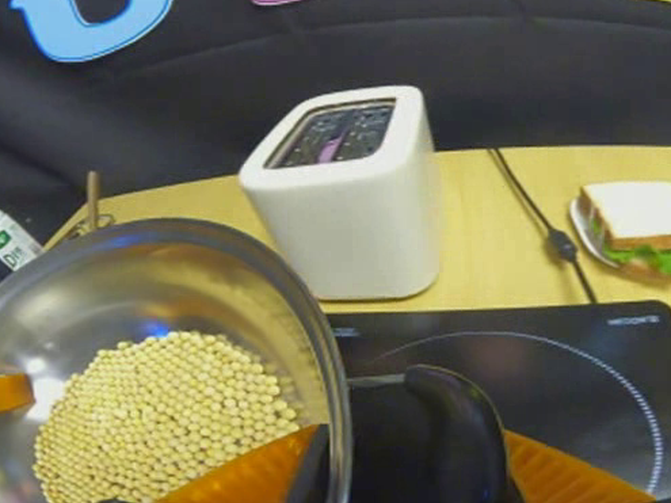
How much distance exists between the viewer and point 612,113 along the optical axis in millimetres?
558

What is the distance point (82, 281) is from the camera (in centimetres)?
22.5

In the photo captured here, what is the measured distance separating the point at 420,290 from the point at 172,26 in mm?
681

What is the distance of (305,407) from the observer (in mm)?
172

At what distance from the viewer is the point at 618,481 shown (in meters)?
0.07

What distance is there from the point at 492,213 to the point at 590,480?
1.126ft

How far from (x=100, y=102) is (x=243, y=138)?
1.165ft

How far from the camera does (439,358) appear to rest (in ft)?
0.75

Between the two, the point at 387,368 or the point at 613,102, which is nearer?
the point at 387,368

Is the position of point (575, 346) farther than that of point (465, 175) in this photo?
No

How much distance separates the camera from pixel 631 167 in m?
0.41

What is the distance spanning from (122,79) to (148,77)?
0.07 meters

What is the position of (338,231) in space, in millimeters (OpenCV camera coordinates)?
(2, -16, 288)

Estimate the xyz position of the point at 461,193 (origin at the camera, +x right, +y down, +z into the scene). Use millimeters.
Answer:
(135, -74, 430)

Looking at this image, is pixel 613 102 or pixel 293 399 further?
pixel 613 102

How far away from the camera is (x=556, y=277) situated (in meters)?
0.29

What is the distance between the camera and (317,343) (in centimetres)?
13.4
